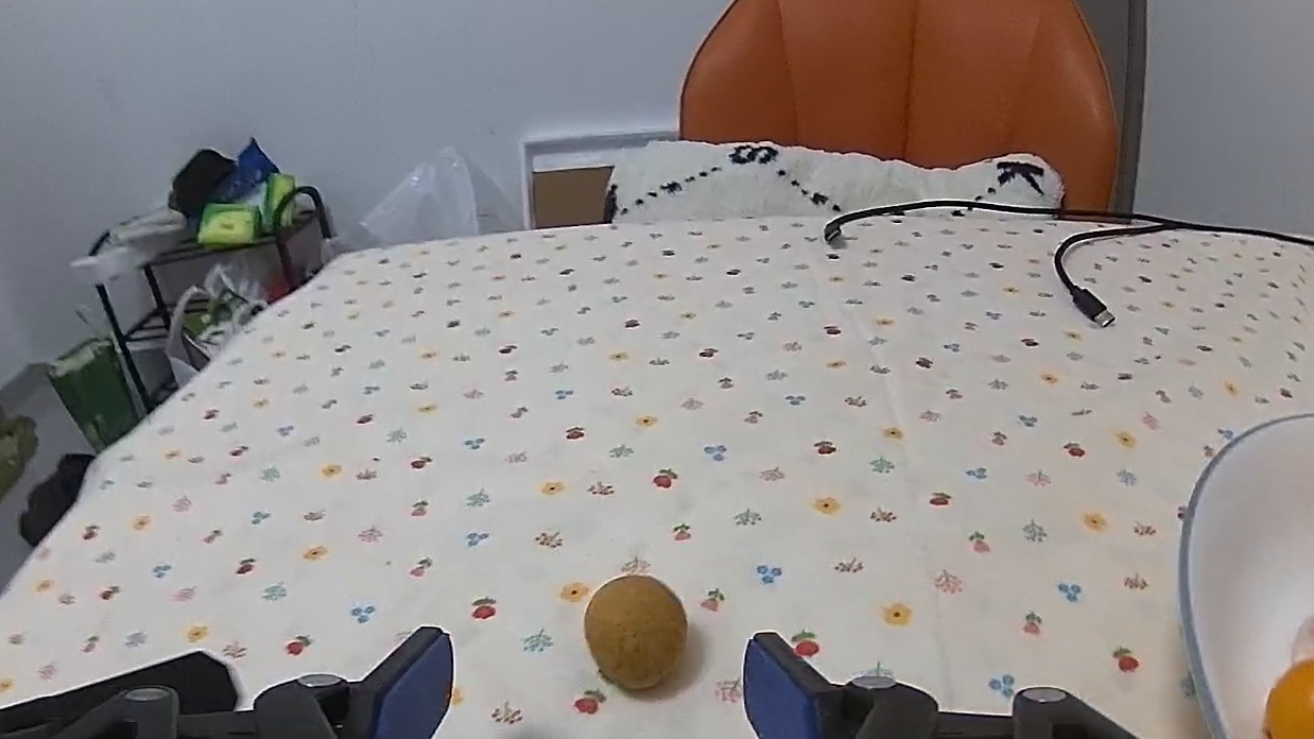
Suppose the white plate at <1254, 542> gets nudged to the right in the picture; would it end up more centred?
Answer: No
Which side should I shove the white plate at <1254, 542> from, left or right, so it slides out of the frame across the more distant side edge?
Answer: Right
